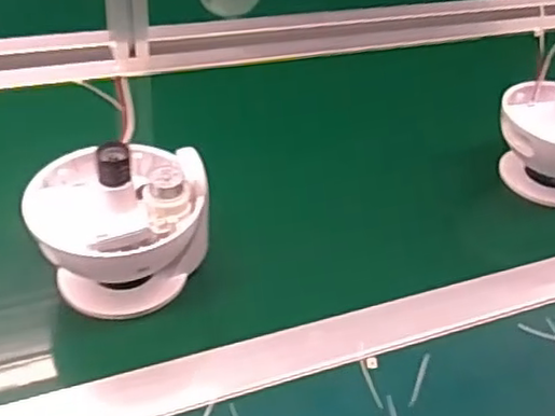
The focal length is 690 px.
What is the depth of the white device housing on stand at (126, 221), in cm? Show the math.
Endpoints: (22, 218), (208, 218)
Actual size ~ 13.4 cm
Apparent size = 208 - 22 = 186 px
Distance from the camera = focal length * actual size / apparent size = 690 * 13.4 / 186 = 49.7 cm
